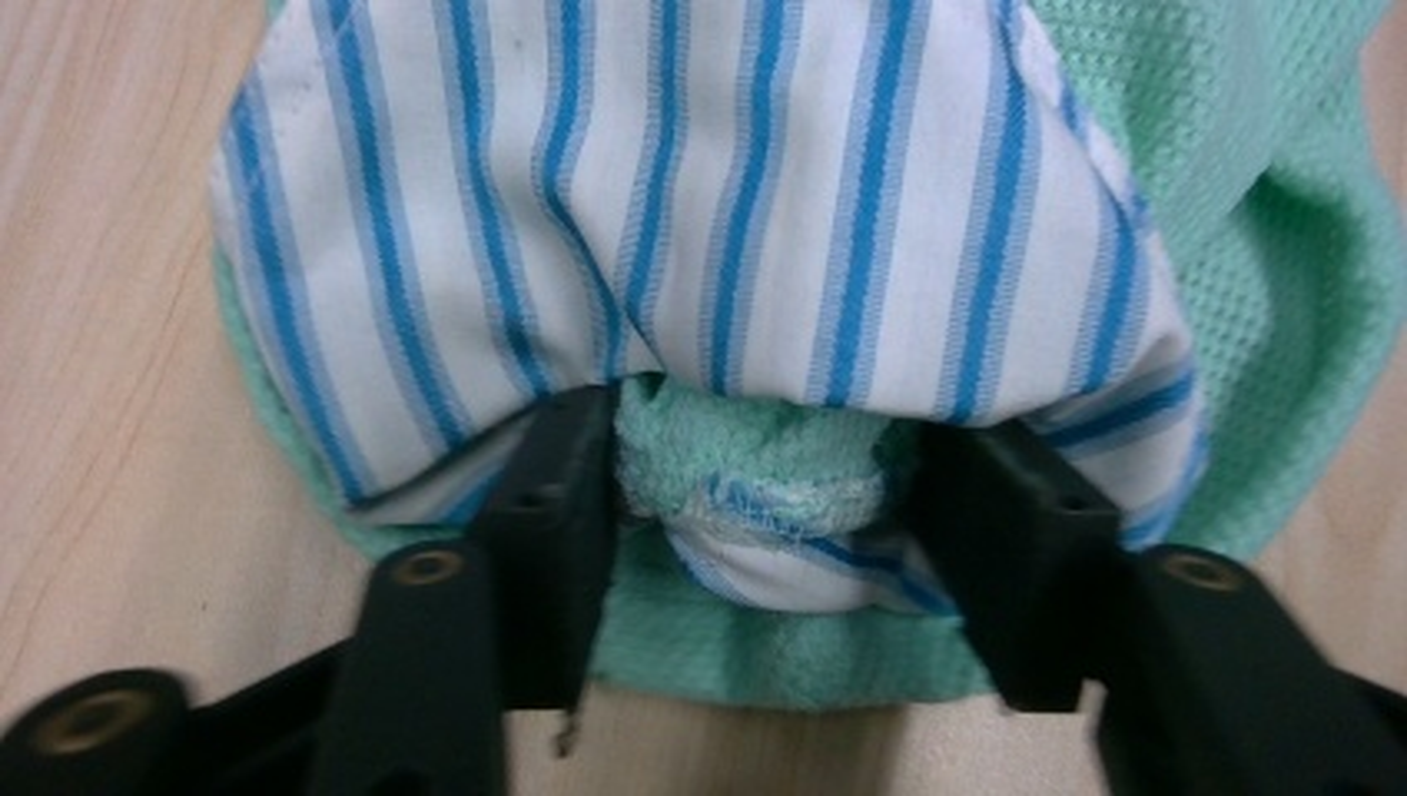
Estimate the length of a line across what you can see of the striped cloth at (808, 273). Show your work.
True size ≈ 10.3 cm
Endpoints: (237, 273), (1169, 273)
Apparent size = 1169 − 237 = 932 px
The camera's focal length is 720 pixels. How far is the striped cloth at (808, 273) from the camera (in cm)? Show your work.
Distance = focal length × true size ÷ apparent size = 720 × 10.3 ÷ 932 = 8.0 cm
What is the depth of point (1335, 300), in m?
0.109
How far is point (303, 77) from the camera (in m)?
0.079
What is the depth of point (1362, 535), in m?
0.114
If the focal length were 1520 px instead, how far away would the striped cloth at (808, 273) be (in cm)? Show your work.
Distance = focal length × true size ÷ apparent size = 1520 × 10.3 ÷ 932 = 16.8 cm
